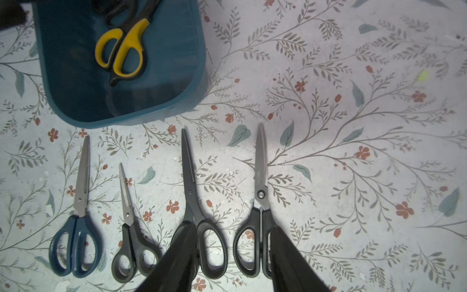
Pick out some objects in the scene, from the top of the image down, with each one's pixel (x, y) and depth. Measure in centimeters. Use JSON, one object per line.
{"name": "yellow and black scissors", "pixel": [128, 36], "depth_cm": 22.6}
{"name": "blue plastic bin", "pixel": [174, 81], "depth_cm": 22.3}
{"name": "black scissors", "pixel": [193, 214], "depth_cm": 20.4}
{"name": "black scissors", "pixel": [260, 220], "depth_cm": 20.0}
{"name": "blue-handled scissors", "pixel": [78, 225], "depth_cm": 21.4}
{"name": "black scissors", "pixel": [133, 246], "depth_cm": 21.0}

